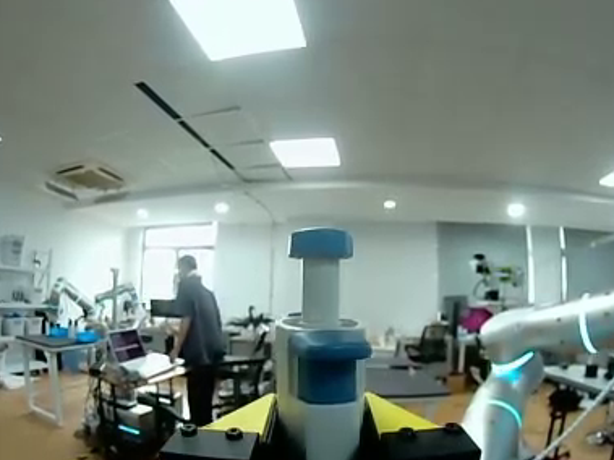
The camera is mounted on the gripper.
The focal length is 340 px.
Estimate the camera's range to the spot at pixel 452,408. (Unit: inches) 129.4
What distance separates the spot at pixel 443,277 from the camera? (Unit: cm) 504.8
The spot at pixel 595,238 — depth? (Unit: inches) 183.0
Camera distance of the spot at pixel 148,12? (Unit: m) 1.418
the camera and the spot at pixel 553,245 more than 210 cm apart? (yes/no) Yes.
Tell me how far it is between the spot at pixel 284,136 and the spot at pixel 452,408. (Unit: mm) 3416
